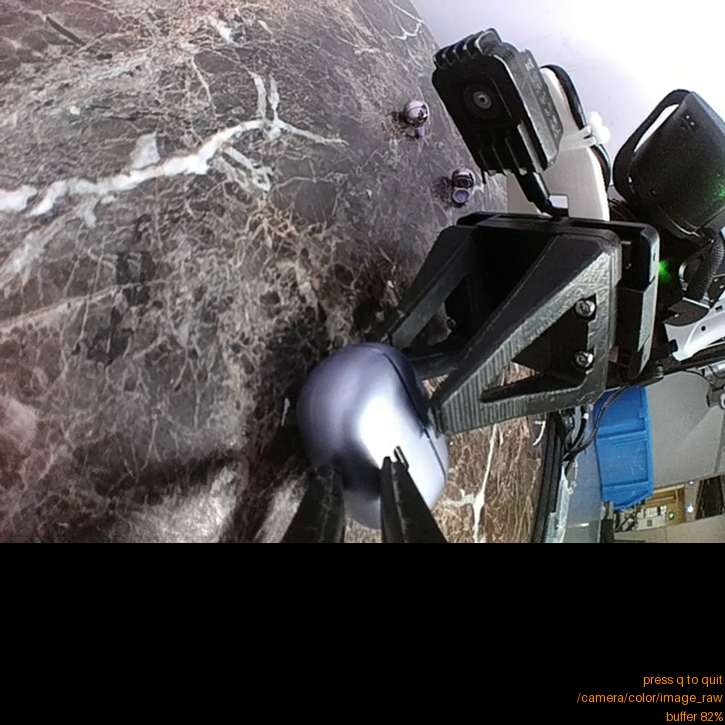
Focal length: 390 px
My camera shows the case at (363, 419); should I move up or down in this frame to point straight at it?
up
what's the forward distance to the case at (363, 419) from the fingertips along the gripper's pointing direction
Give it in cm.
around 1.0 cm
